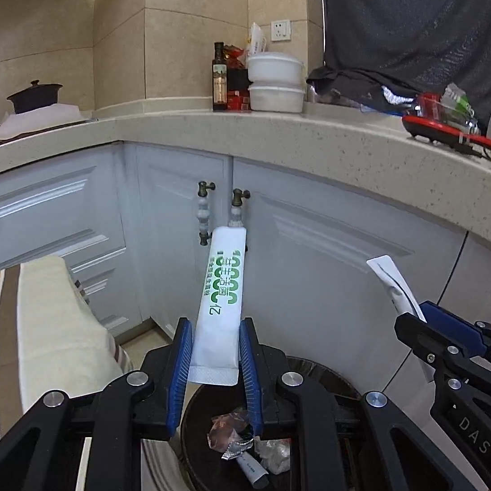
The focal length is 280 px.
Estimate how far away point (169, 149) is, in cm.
51.4
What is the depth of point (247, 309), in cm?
51.4
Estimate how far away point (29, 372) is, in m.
0.192
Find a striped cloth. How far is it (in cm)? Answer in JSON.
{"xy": [22, 334], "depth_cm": 23.3}
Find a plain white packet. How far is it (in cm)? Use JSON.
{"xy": [214, 358], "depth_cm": 11.6}
